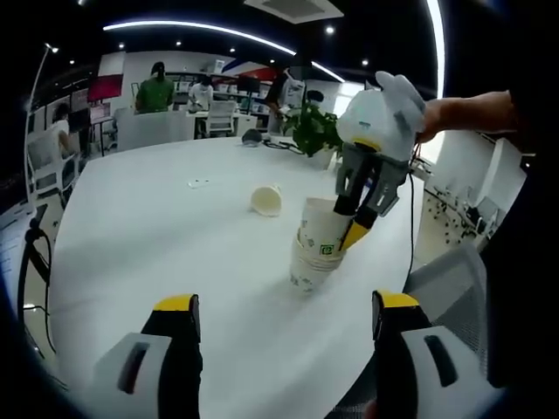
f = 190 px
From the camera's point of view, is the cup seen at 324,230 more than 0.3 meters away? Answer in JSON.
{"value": false}
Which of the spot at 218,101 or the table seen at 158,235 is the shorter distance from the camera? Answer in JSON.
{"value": "table seen at 158,235"}
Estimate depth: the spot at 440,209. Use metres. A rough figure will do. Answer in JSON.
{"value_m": 3.30}
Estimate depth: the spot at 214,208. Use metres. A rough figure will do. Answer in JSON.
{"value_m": 0.43}
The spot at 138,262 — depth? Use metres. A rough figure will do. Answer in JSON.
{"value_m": 0.24}
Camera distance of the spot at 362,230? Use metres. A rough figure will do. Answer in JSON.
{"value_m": 0.20}
